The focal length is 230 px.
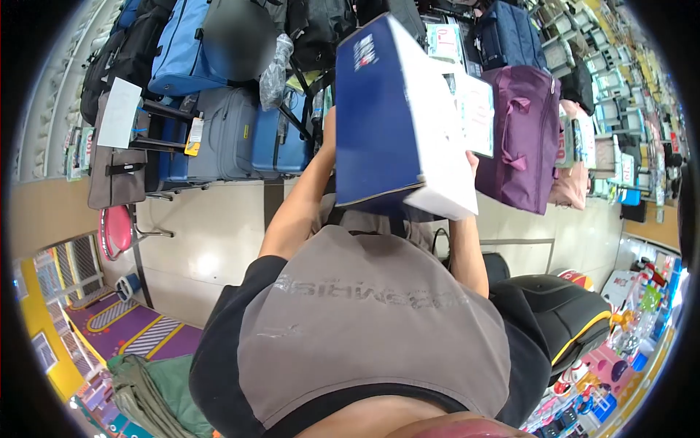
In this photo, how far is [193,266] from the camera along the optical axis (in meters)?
1.79

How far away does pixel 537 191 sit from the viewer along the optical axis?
58.1 centimetres

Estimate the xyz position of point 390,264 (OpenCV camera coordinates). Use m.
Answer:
(0.052, 0.065, 0.305)

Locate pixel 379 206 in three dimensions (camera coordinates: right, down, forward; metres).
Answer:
(0.055, -0.023, 0.464)

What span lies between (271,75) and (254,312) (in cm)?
42.5

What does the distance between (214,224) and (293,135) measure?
1352 millimetres

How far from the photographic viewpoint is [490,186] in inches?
27.15

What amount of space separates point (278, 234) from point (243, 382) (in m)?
0.26

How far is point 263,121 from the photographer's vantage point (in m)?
0.80

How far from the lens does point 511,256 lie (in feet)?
6.01

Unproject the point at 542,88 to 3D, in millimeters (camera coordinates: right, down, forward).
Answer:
(659, -449, 464)

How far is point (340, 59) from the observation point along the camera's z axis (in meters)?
0.32

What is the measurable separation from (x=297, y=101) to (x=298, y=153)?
21.3 centimetres

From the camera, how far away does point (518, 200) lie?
2.005 feet

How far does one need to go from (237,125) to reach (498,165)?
1.02 metres

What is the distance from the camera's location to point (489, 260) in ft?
5.27

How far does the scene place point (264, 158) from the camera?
2.682ft

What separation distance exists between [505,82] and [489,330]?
2.585 feet
